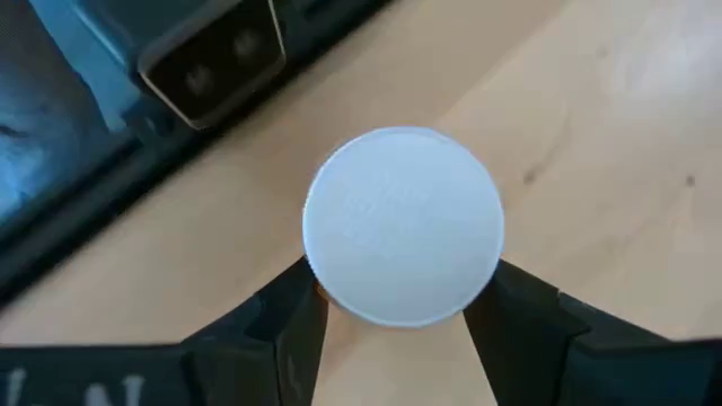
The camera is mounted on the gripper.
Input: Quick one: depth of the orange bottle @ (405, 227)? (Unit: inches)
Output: 3.2 in or so.
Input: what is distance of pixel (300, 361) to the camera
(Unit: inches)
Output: It's about 2.9 in away.
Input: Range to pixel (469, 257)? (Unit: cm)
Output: Roughly 8.0 cm.
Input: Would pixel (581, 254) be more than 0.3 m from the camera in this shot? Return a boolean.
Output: false
